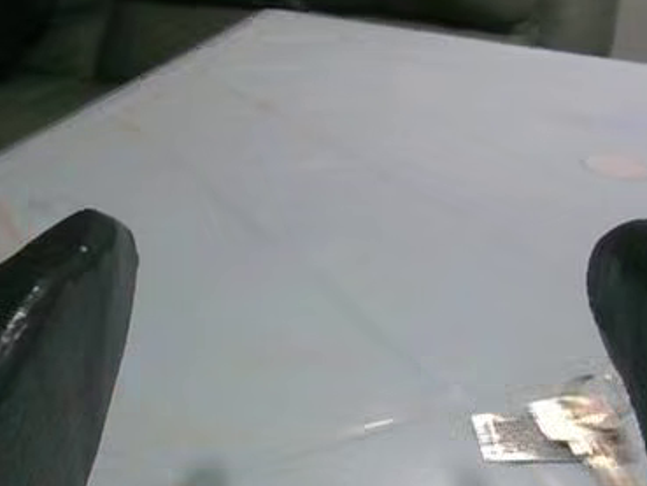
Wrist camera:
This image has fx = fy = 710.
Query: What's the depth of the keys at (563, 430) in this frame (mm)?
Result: 250 mm
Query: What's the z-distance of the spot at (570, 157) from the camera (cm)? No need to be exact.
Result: 50 cm
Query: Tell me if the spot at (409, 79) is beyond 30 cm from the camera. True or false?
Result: true
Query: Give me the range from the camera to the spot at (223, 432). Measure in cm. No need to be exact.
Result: 24 cm
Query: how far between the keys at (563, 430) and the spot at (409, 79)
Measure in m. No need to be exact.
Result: 0.55 m
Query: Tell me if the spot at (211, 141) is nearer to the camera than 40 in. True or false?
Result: true
